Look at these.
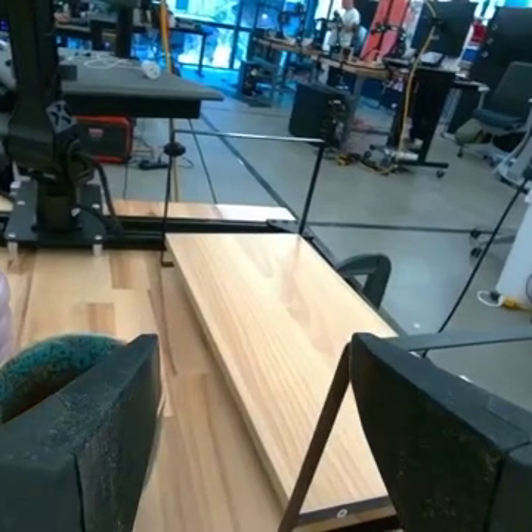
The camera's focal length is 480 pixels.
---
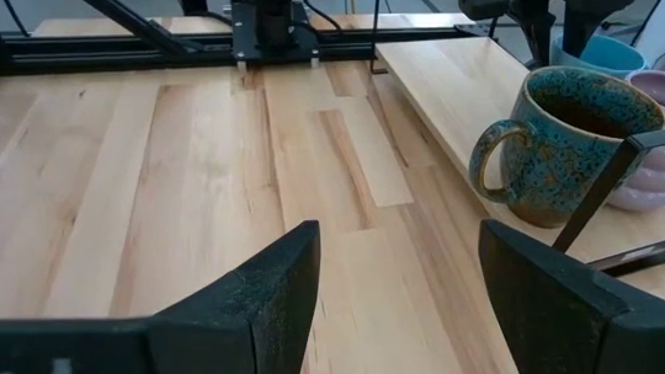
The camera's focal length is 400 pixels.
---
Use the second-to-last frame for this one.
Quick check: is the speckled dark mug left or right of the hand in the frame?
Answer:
Left.
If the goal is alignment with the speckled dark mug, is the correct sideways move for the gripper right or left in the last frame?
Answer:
Right.
